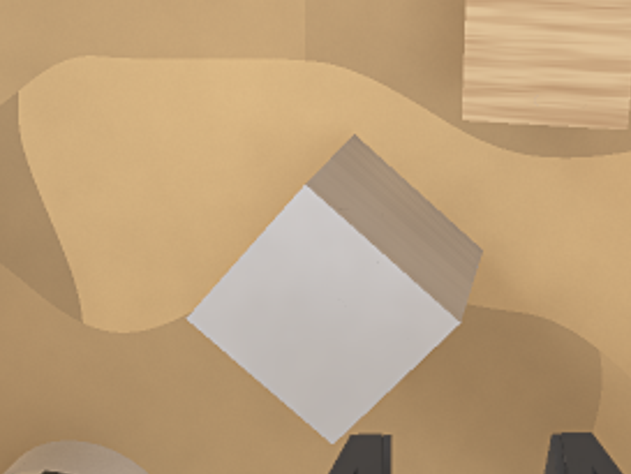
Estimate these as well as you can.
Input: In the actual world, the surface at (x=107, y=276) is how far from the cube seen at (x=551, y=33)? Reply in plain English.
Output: Somewhere around 135 millimetres.
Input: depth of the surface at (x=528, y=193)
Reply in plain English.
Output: 219 millimetres.
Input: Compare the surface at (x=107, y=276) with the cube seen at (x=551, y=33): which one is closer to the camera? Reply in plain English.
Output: Going with the cube seen at (x=551, y=33).
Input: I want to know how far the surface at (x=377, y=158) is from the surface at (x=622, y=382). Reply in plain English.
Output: I'd say 80 millimetres.
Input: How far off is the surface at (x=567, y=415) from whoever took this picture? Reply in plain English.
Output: Around 235 millimetres.
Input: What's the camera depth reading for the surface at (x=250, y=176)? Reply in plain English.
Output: I'd estimate 236 millimetres.
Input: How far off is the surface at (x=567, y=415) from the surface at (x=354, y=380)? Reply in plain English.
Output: Looks like 66 millimetres.
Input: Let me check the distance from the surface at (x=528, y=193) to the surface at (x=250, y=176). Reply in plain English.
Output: My estimate is 67 millimetres.
